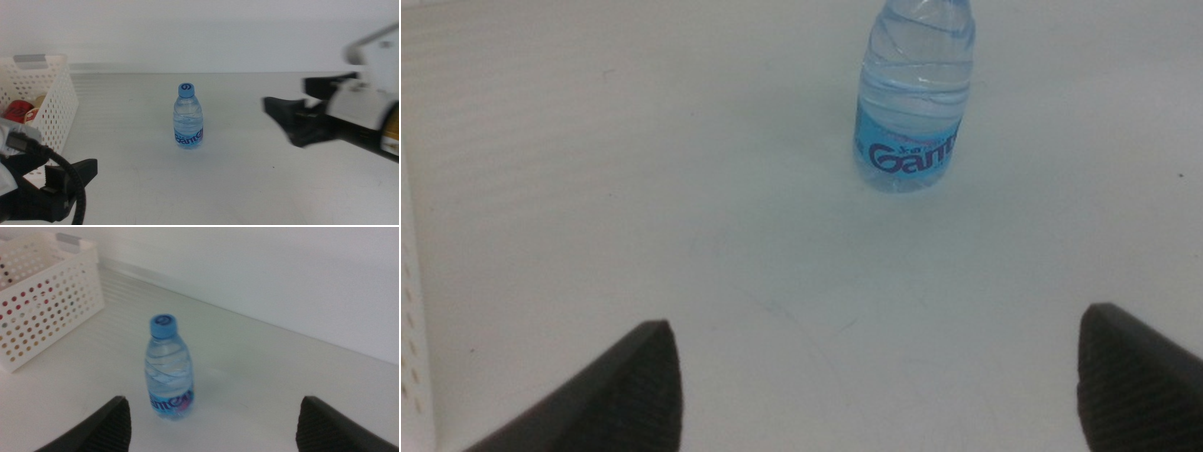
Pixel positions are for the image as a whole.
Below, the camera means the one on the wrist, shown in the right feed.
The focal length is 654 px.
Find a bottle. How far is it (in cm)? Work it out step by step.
Location: (915, 68)
Edge pixels: (864, 52), (971, 68)
Span in the image = √((971 − 864)² + (68 − 52)²) = 108 px
True span ≈ 6.0 cm
Depth = focal length × true span / span in the image = 654 × 6.0 / 108 = 36.3 cm
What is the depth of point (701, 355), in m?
0.354
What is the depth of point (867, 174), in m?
0.424
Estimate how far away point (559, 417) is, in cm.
8.3
